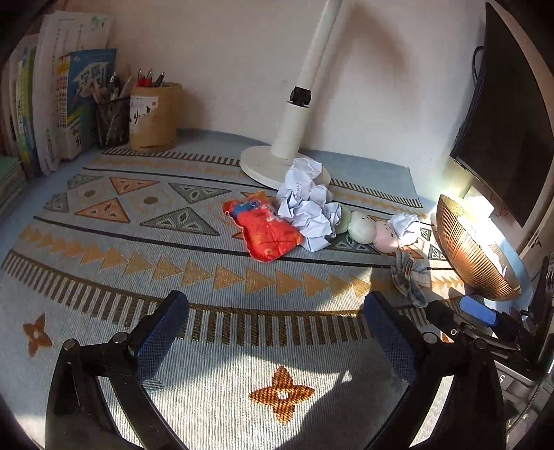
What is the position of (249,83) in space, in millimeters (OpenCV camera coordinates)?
(-48, -284, 337)

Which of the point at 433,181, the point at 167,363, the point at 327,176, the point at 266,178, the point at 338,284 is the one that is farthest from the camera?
the point at 433,181

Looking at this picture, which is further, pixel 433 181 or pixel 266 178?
pixel 433 181

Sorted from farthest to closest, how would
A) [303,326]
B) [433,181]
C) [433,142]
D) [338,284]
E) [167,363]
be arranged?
[433,181], [433,142], [338,284], [303,326], [167,363]

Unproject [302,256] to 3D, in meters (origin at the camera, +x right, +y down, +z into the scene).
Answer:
(0.029, 0.027, 0.218)

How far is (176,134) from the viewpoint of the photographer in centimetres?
37.2

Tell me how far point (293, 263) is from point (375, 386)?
140 millimetres

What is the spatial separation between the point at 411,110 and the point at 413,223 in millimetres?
314

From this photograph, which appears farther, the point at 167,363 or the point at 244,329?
the point at 244,329

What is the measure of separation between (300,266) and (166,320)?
5.79 inches

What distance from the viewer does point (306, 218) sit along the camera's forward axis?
0.673 feet

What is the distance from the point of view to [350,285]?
0.664ft

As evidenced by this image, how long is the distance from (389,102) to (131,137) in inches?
20.80

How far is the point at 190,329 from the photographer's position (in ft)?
0.434

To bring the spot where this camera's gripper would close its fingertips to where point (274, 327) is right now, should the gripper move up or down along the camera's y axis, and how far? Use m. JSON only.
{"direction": "down", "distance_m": 0.039}

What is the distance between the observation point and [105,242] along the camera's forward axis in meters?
0.161

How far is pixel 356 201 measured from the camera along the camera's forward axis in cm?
34.9

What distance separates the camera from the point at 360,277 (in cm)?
21.5

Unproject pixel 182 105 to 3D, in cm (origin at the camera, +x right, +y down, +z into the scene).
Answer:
(-18.7, -25.6, 34.9)

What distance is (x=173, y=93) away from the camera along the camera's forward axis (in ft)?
0.873

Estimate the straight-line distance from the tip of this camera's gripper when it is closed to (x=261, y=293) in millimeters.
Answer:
47

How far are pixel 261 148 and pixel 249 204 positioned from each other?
7.76 inches

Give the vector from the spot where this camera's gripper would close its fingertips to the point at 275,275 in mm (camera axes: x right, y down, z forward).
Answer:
(1, 5, 60)

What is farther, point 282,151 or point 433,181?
point 433,181

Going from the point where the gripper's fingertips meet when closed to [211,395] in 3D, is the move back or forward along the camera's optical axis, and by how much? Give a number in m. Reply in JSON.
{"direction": "back", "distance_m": 0.030}

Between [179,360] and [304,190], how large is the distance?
20.6cm

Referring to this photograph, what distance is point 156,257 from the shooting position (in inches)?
6.65
